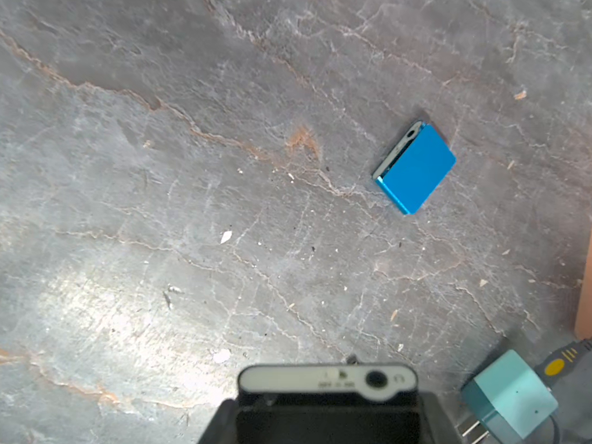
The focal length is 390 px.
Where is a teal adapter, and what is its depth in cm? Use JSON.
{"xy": [509, 397], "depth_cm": 23.7}
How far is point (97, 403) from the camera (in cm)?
18.1
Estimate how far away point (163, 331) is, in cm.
18.6
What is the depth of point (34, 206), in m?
0.159
